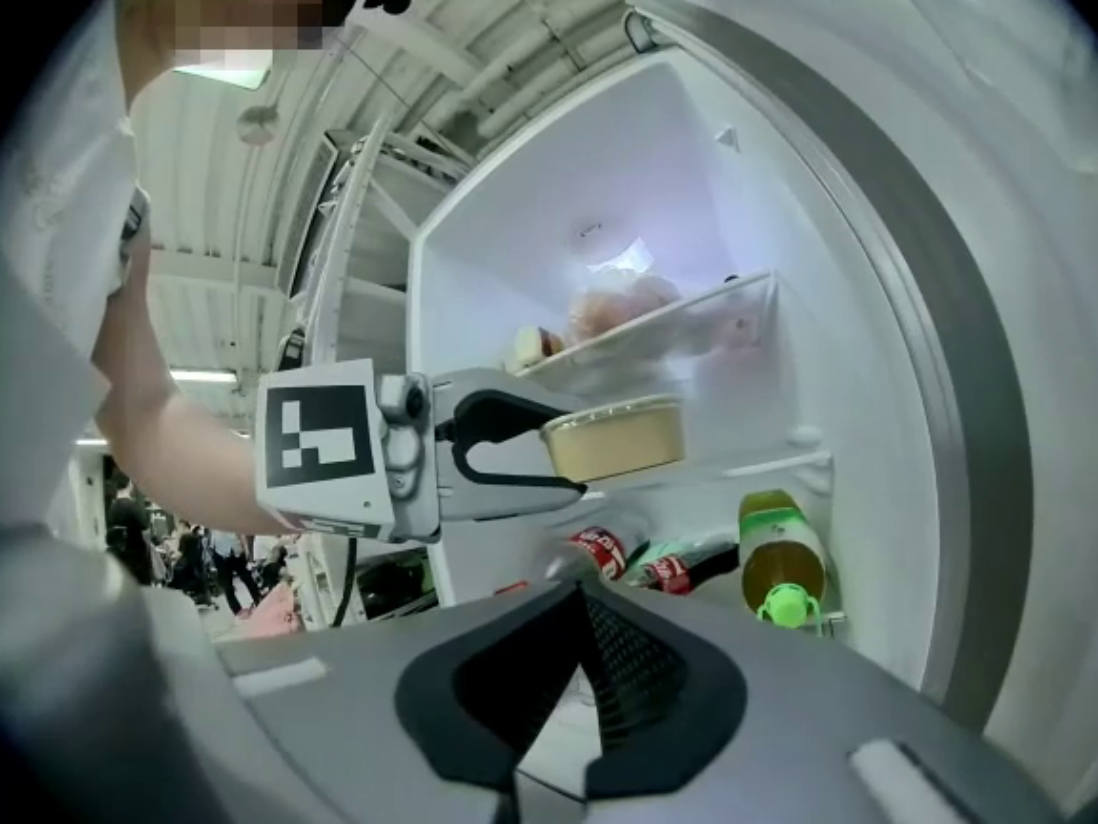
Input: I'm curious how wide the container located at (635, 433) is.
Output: 0.046 m
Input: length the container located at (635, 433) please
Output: 0.097 m
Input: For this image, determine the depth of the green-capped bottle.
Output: 0.245 m
